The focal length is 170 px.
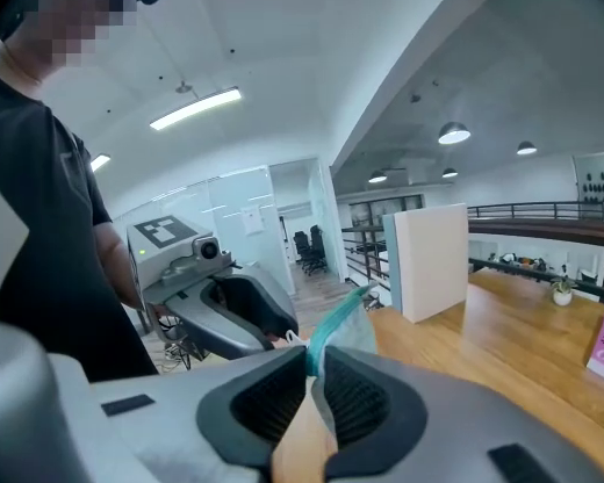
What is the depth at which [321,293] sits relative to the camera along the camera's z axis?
289.0 centimetres

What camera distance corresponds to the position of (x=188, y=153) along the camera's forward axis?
8.815 ft

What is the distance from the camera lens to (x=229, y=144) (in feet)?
8.95

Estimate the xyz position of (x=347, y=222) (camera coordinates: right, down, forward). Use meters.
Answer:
(1.483, -0.637, 5.563)

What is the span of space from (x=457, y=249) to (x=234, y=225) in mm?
2938

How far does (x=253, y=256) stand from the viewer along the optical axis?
9.644ft

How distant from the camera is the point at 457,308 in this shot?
0.40m

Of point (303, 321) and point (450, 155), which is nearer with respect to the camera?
point (303, 321)

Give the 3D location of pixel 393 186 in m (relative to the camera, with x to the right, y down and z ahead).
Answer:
(2.719, -1.720, 4.802)

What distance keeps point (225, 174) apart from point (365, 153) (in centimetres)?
400.0

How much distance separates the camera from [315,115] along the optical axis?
2.77 m

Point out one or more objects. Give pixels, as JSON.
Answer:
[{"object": "pouch", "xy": [343, 321]}]

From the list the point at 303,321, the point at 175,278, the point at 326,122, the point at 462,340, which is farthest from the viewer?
the point at 326,122

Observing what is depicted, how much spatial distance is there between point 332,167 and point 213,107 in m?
2.26

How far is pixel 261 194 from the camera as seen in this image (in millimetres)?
2874

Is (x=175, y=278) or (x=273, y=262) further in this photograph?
(x=273, y=262)

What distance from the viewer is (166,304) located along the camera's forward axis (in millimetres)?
121

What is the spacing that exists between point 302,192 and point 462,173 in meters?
5.19
